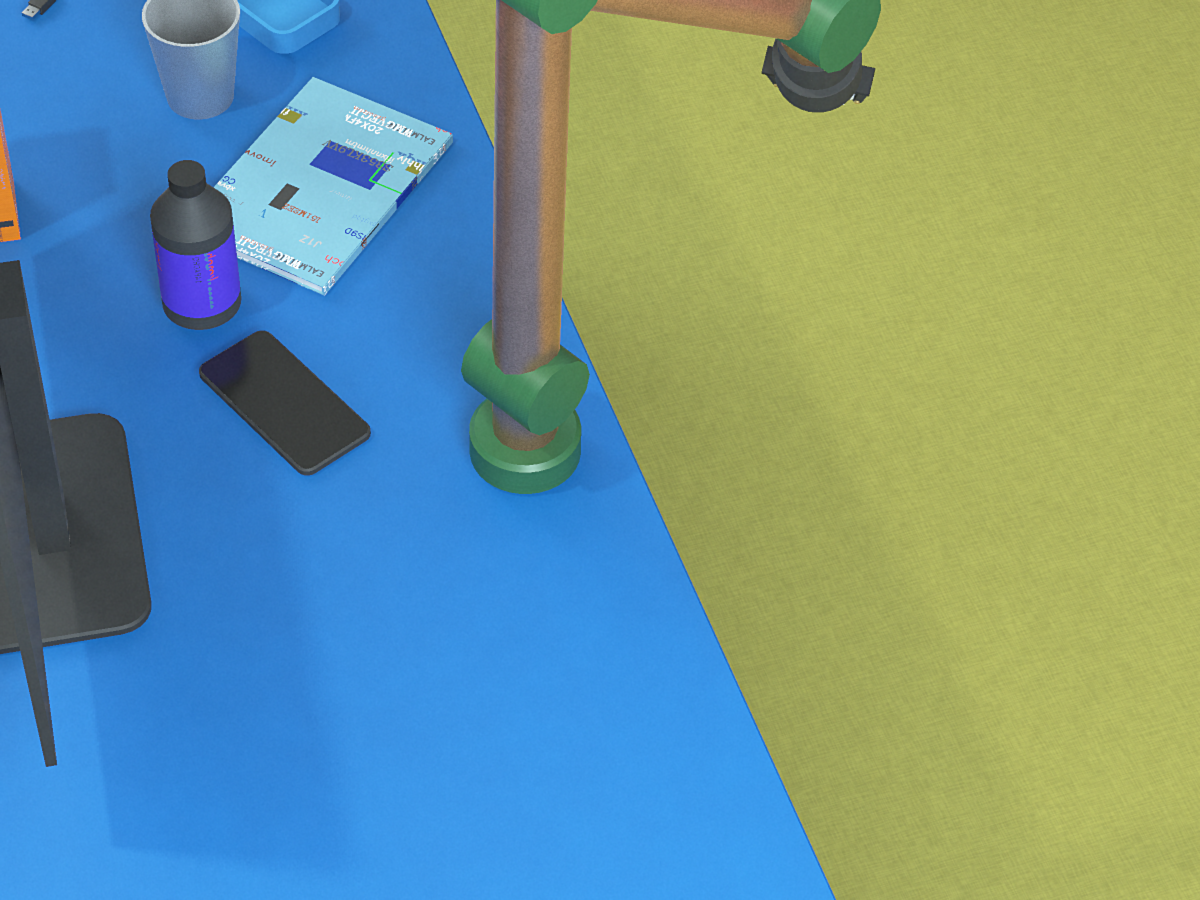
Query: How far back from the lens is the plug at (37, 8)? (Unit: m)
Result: 2.72
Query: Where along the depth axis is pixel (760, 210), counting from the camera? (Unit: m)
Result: 3.83
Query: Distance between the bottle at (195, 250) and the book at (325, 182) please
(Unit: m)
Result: 0.20
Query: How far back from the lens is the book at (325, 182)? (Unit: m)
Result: 2.59
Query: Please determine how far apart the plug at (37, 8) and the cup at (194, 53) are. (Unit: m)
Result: 0.23
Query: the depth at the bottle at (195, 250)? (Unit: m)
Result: 2.42
